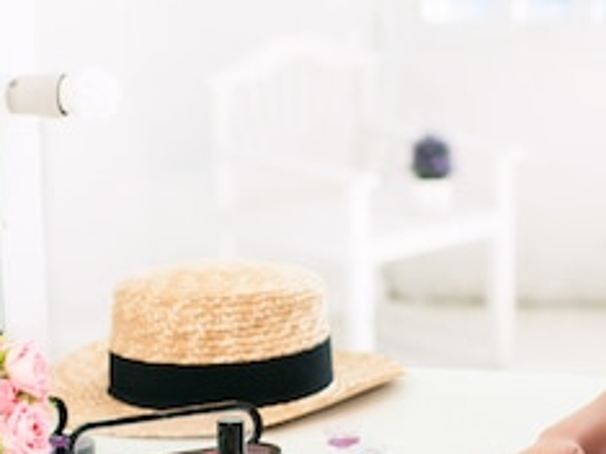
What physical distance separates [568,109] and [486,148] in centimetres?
61

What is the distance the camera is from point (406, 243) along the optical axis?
13.8 feet

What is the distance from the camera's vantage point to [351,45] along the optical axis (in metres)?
4.82

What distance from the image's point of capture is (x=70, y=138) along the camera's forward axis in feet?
13.9

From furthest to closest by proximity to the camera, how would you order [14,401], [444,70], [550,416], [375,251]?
[444,70]
[375,251]
[550,416]
[14,401]

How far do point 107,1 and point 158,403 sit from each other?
2.42 m

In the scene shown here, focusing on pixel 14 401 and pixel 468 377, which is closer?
pixel 14 401

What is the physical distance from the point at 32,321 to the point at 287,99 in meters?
2.49

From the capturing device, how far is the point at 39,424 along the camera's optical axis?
137cm

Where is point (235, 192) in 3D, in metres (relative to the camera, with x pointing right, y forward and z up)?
(-0.15, 4.57, 0.08)

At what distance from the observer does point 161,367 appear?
6.51ft

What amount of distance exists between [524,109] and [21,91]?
3.02 m

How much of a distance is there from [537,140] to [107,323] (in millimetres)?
1252

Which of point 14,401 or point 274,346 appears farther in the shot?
point 274,346

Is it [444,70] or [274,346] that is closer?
[274,346]

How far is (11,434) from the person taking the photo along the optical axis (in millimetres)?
1347

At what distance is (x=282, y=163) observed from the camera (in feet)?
13.9

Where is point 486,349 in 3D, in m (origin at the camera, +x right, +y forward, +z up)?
(0.42, 4.59, -0.28)

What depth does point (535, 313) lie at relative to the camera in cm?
496

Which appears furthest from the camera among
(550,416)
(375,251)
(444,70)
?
(444,70)

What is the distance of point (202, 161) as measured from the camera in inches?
181

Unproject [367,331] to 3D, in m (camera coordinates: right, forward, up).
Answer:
(0.13, 4.11, -0.21)

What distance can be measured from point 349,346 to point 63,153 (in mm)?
732
